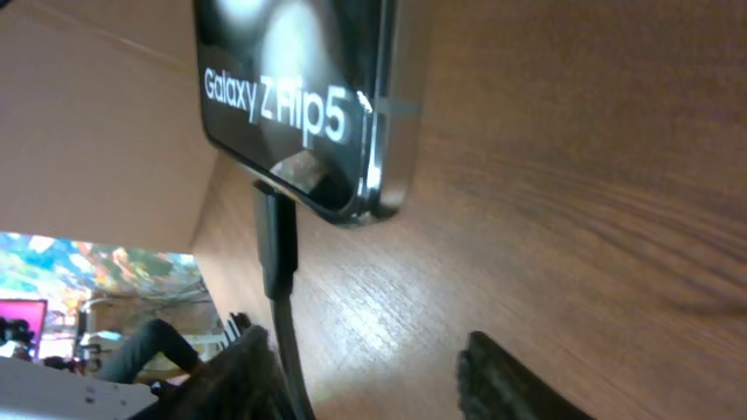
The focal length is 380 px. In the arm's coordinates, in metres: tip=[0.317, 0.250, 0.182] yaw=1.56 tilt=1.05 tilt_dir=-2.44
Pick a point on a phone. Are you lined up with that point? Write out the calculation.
Phone: pixel (312, 63)
Spot straight below the gripper: (618, 333)
Offset right in the picture ≈ 0.038 m (measured parallel to the ground, though from here the point appears left of the landing spot)
Offset up in the picture ≈ 0.040 m
Picture right, in the arm's axes = (cos(yaw), sin(yaw)) = (cos(1.56), sin(1.56)) = (0.011, 1.000)
Picture up, in the arm's axes = (-sin(yaw), cos(yaw)) = (-1.000, 0.011)
Move = offset right · picture right + offset up · picture up = 0.038 · (0.011, 1.000) + 0.040 · (-1.000, 0.011) = (-0.040, 0.038) m
New position = tip + move = (0.317, 0.250) + (-0.040, 0.038) = (0.277, 0.288) m
Distance to move = √((-0.040)² + 0.038²) = 0.055 m
Lined up (within 0.02 m)? 0.055 ≥ 0.02, so no
